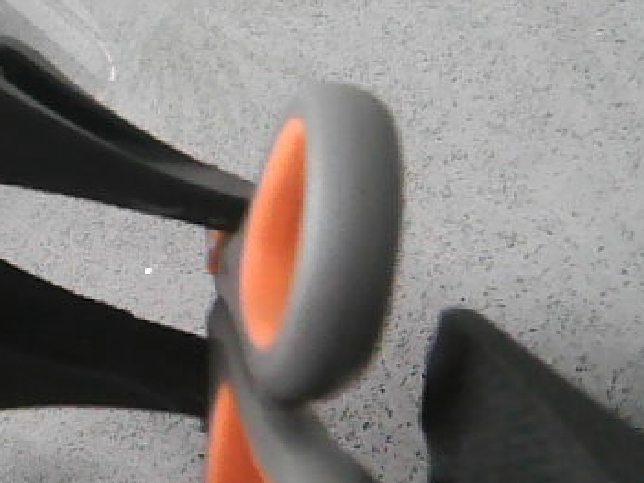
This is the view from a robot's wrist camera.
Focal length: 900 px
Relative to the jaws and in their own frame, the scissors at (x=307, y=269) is 1.0cm right, 2.5cm up and 1.5cm back.
